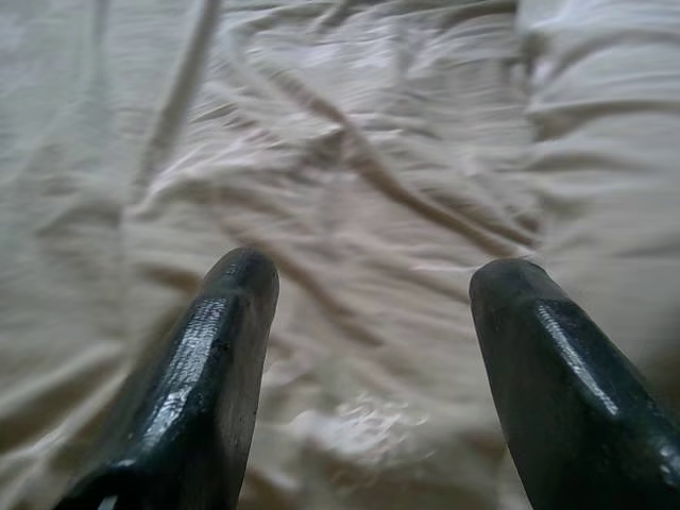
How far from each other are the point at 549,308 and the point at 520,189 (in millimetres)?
309

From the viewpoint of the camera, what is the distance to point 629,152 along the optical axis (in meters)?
0.341

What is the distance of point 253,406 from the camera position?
0.084 meters

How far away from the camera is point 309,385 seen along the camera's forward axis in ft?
0.838

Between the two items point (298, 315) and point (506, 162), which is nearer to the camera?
point (298, 315)

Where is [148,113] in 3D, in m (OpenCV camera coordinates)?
(-0.194, -0.137, 0.421)

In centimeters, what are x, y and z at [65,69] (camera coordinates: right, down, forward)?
(-31.1, -20.3, 47.3)

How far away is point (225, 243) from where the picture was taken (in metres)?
0.319

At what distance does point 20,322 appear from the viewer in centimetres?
27.8

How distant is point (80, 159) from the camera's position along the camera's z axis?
37.6 cm

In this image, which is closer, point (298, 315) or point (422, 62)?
point (298, 315)

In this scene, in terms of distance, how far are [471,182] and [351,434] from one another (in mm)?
229

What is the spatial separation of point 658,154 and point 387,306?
0.753ft

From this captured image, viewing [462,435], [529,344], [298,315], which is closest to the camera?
[529,344]

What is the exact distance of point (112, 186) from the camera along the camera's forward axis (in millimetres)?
353

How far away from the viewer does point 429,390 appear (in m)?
0.253

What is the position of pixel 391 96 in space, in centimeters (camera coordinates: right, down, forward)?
(4.7, -16.1, 44.4)

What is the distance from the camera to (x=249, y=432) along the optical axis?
0.080 m

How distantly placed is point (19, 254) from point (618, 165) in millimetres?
468

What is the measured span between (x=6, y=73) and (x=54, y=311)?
0.346 metres

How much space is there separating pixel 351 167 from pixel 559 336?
1.059ft

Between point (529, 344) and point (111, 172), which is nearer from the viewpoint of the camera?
point (529, 344)

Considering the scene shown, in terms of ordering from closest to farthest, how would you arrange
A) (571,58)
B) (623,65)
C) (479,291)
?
(479,291) < (623,65) < (571,58)
